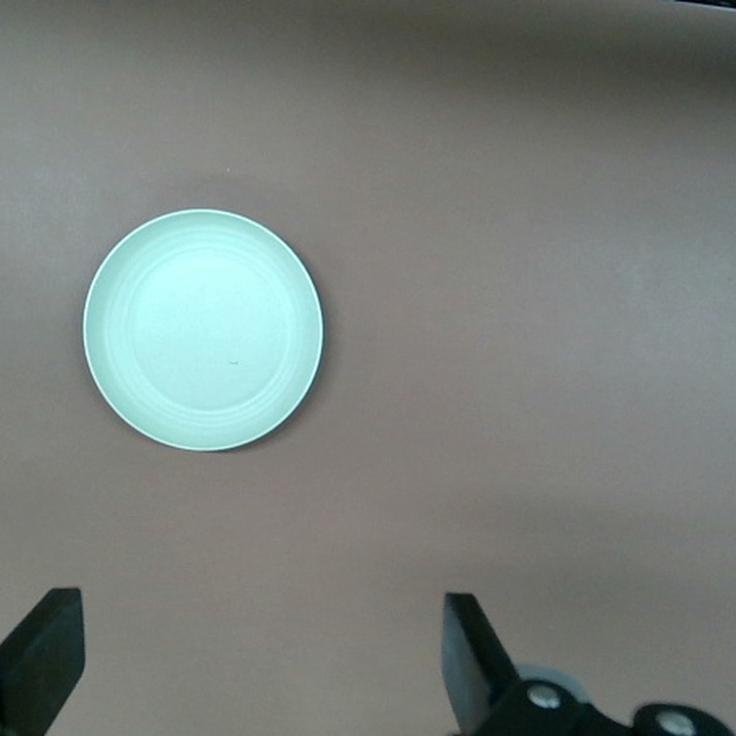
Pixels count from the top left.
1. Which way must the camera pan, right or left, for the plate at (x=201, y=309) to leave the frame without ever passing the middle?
Right.
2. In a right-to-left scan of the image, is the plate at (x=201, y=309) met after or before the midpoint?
After.
